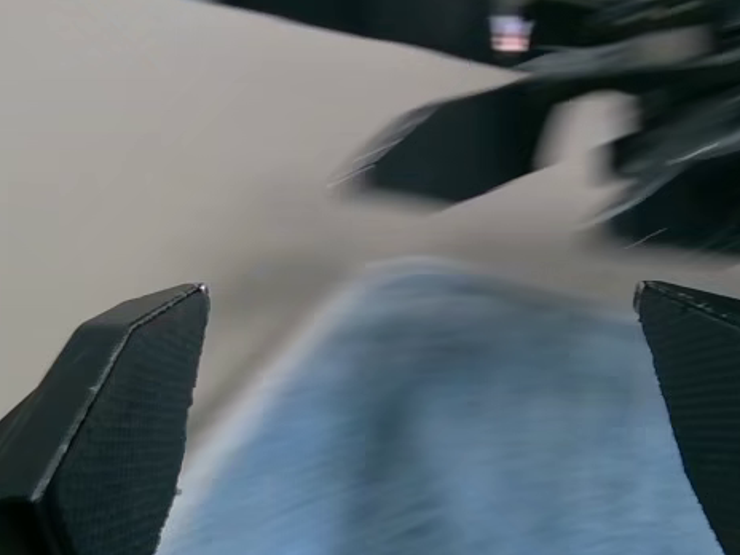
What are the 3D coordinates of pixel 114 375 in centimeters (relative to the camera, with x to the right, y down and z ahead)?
(-2.8, 1.1, 6.8)

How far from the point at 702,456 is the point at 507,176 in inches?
4.06

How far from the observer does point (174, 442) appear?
0.086 m

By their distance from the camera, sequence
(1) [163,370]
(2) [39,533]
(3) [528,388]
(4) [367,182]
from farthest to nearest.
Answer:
(3) [528,388] → (4) [367,182] → (1) [163,370] → (2) [39,533]

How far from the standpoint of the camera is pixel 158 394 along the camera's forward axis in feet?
0.266

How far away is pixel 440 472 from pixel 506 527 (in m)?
0.022

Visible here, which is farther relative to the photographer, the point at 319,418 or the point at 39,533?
the point at 319,418

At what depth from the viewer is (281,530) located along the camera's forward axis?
0.154 metres

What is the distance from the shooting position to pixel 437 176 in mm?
161

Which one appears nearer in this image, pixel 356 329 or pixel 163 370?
pixel 163 370

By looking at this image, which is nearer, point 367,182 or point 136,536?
point 136,536

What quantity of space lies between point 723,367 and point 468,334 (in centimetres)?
15.4

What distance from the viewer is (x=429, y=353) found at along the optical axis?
220mm

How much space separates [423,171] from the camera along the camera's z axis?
158 mm

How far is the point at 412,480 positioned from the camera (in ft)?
0.568

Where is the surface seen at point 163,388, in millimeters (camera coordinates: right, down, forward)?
(-27, 14, 82)

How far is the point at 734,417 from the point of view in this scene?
0.075m

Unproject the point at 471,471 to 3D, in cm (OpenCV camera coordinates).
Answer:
(2.9, 5.5, 17.9)

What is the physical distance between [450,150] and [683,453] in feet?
0.315

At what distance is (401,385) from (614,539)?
7.4cm

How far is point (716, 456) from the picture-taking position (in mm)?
79

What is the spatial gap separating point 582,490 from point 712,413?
0.109 meters

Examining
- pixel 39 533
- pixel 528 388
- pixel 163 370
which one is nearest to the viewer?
pixel 39 533
